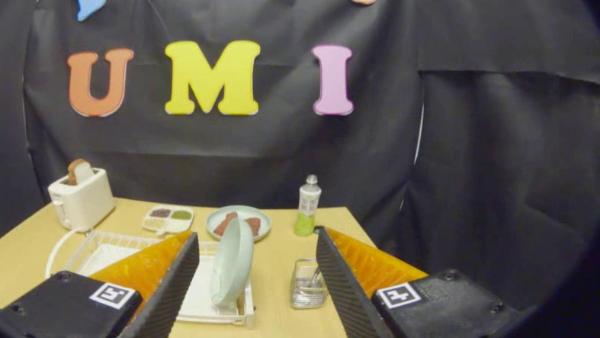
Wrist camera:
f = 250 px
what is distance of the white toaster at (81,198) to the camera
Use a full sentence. From where the picture was taken, the white toaster at (81,198) is about 47.5 cm away.
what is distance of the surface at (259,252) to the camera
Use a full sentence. From where the picture was taken, the surface at (259,252) is about 61.8 cm away.
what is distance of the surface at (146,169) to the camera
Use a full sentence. From where the picture was taken, the surface at (146,169) is about 81.0 cm away.
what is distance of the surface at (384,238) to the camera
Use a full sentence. From where the picture was taken, the surface at (384,238) is about 121.3 cm away.
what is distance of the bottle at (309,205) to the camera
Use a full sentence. From where the picture was taken, the bottle at (309,205) is about 69.6 cm away.
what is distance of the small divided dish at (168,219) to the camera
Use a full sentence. From where the picture was taken, the small divided dish at (168,219) is about 69.0 cm away.
